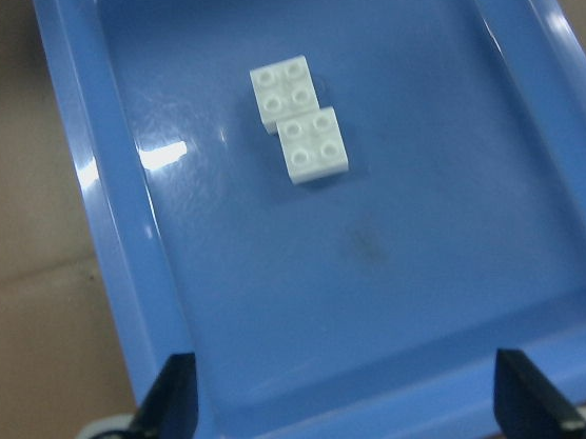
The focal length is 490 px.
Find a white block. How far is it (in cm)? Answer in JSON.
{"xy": [310, 138], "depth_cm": 25.8}
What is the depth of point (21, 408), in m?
0.263
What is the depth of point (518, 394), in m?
0.129
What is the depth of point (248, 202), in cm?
27.4
